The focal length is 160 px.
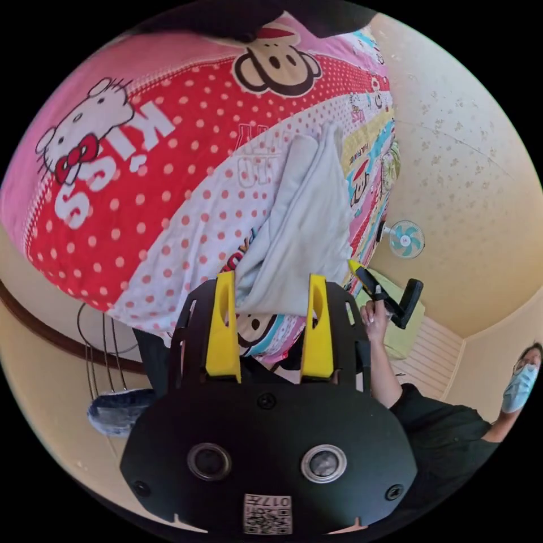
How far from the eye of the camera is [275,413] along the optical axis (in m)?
0.042

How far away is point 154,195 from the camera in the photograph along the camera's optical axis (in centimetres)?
9.0

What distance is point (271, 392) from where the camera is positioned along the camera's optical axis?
4.9cm

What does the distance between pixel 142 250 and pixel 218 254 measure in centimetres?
7.7

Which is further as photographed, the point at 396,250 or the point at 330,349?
the point at 396,250

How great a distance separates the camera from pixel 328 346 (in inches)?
2.79

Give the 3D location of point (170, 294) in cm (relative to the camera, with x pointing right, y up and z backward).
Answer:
(-10.0, -1.8, -13.5)

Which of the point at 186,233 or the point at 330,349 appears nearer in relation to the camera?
the point at 330,349

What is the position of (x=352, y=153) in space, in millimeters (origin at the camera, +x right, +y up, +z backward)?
(207, 328, -324)

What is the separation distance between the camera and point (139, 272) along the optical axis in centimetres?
10.4

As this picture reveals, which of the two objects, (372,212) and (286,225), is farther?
(372,212)

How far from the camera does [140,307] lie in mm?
117

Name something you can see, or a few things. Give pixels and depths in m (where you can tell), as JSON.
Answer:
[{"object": "white long sleeve", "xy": [305, 226]}, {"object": "bed", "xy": [170, 170], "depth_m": 0.090}]

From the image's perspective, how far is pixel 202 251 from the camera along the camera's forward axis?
5.79 inches

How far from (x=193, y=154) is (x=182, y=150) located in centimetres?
1.0

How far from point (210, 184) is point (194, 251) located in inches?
2.52

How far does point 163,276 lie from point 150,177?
8.3 cm

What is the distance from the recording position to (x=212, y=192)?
129mm
